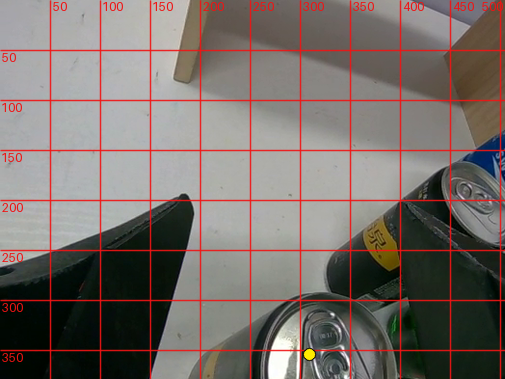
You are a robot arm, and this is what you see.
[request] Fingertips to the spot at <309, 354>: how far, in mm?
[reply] 53 millimeters.
